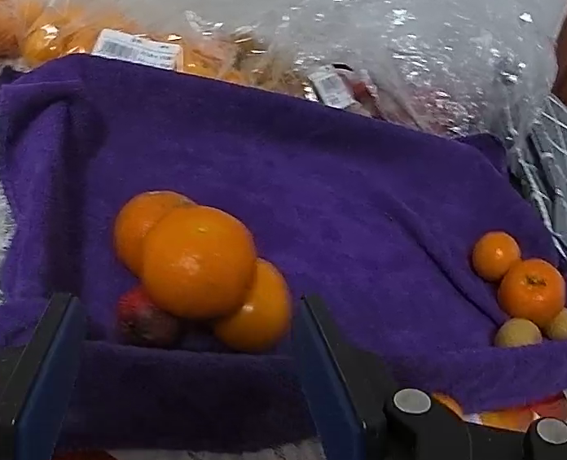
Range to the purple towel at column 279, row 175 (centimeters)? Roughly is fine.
31
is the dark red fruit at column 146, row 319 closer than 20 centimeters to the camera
Yep.
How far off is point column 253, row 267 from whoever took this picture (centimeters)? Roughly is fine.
17
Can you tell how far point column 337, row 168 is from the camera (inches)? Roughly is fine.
13
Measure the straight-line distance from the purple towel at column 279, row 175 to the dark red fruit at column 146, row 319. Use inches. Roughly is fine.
6
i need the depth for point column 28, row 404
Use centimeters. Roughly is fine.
7
